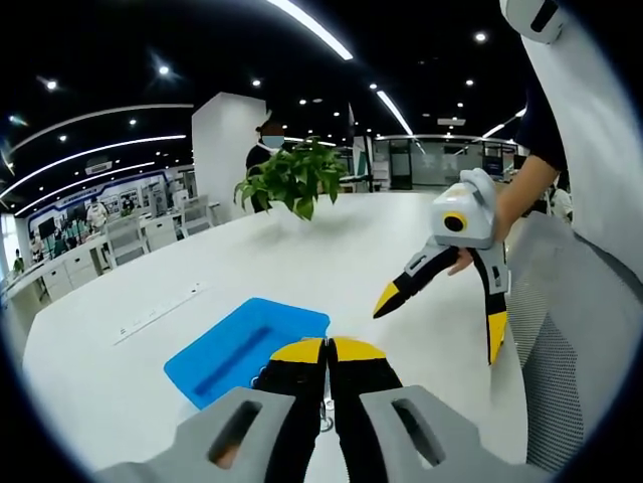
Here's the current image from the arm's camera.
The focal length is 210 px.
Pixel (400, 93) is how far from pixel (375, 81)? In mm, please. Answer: My estimate is 763 millimetres.
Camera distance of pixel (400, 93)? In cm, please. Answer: Around 347.7 centimetres.
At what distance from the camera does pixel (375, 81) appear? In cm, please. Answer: Looks like 308.3 centimetres.
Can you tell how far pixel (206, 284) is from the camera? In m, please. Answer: 0.432 metres, roughly.
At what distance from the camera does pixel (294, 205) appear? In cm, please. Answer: I'd say 68.3 centimetres.
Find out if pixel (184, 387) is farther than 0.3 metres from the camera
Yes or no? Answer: no
